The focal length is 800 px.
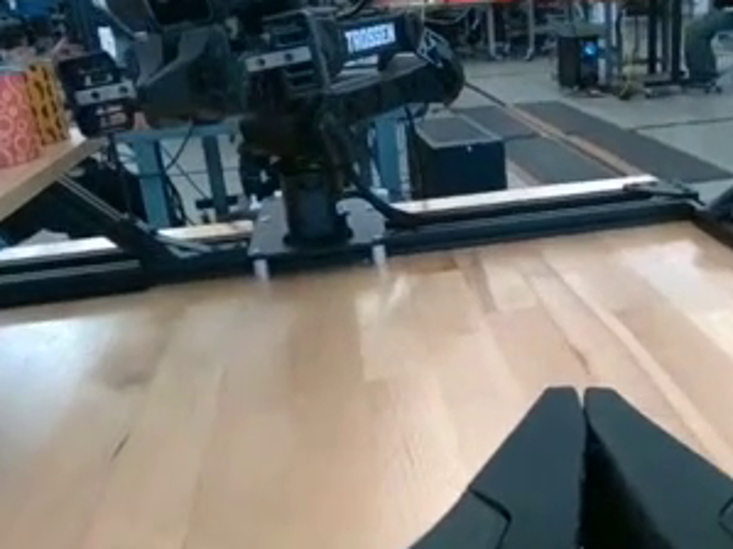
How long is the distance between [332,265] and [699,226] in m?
0.357

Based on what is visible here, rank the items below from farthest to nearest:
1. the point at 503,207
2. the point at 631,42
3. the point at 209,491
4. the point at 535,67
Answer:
the point at 535,67 → the point at 631,42 → the point at 503,207 → the point at 209,491

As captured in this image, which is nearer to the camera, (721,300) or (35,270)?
(721,300)

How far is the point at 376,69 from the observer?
79.2 cm

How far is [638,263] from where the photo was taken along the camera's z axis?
0.669 meters

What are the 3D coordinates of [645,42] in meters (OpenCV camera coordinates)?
(2.022, -1.683, 5.540)

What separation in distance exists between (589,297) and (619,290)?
0.026m

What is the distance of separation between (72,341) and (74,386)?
87 mm

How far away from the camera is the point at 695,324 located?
1.769 ft

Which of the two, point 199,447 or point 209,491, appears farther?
point 199,447

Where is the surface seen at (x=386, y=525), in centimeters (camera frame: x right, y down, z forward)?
(1.0, 12.1, 38.1)

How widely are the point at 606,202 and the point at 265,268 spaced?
1.165 ft

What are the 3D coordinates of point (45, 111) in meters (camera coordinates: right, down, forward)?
(-0.231, -0.119, 0.632)

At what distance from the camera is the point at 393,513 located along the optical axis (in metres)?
0.389

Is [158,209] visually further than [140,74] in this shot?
Yes

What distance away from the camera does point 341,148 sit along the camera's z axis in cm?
73.7

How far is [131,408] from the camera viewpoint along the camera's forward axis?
539mm

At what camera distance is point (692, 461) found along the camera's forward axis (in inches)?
3.05

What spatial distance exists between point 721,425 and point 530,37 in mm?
5402

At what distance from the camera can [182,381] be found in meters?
0.565

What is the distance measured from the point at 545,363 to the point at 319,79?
0.996 feet

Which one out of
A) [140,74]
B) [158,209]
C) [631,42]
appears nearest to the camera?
[140,74]

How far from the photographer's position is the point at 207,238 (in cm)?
82.9
